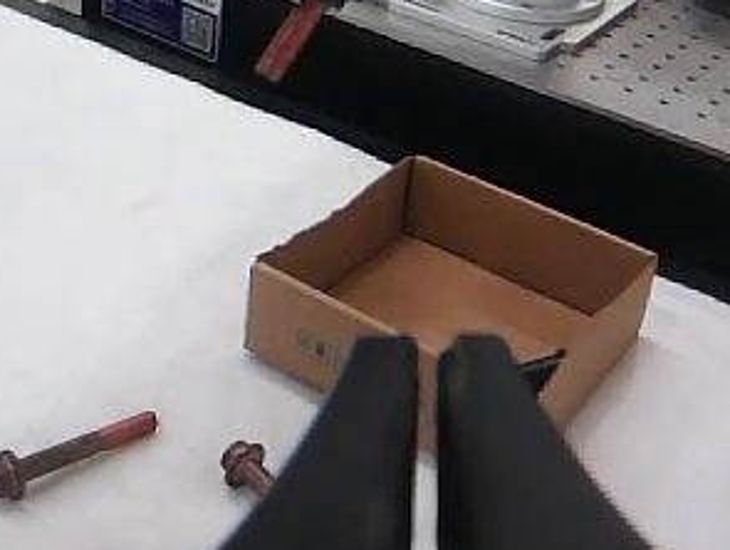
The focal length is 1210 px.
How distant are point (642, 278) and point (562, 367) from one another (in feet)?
0.310

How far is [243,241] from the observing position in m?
0.694

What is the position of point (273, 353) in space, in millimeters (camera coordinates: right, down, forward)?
(-44, 37, 599)

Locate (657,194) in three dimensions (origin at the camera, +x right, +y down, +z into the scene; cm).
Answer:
(17.8, -4.8, 72.7)

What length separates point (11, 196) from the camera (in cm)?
71.2

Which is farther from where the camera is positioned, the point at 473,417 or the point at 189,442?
the point at 189,442

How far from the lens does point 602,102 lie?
0.730 m

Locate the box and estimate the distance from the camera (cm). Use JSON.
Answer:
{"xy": [456, 281], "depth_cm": 67.5}

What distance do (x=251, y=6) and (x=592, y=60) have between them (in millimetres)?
268

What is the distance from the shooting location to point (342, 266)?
2.169ft

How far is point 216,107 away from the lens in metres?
0.826

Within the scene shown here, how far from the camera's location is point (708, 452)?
583mm

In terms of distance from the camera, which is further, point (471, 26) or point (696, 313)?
point (471, 26)

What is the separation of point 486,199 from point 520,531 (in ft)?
1.930

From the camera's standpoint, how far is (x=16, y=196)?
2.338 ft

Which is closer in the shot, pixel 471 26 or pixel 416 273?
pixel 416 273

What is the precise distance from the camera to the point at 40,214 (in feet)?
2.298

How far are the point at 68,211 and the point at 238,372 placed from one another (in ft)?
0.567
